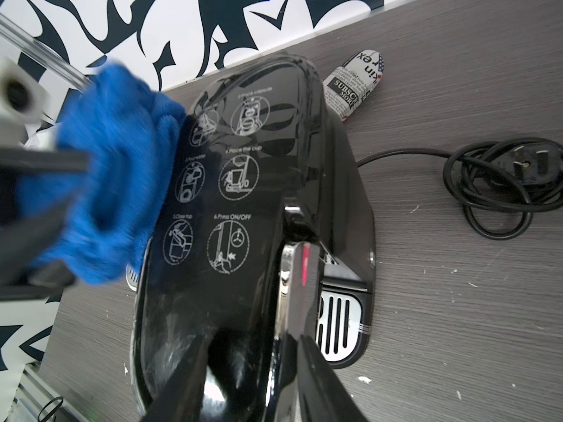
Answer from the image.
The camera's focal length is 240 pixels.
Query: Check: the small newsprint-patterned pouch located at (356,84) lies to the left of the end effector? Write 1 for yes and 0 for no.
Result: 0
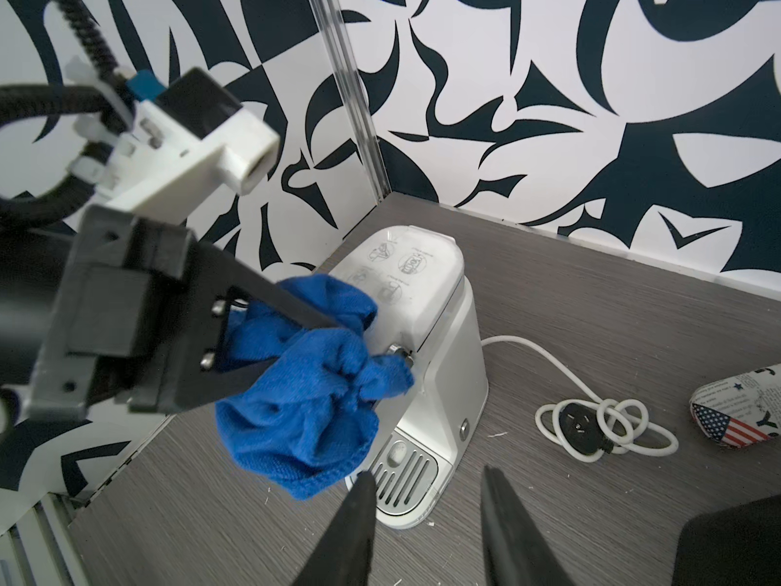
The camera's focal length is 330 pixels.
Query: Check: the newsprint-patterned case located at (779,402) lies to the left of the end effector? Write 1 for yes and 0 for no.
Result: 0
